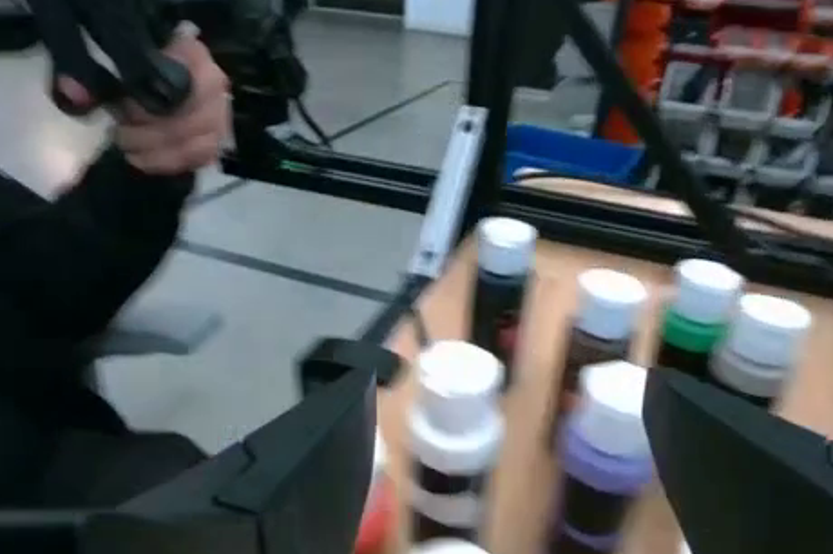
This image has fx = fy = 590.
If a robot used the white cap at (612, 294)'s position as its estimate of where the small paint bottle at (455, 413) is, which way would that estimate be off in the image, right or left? right
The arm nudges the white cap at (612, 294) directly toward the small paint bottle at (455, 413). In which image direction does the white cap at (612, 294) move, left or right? left
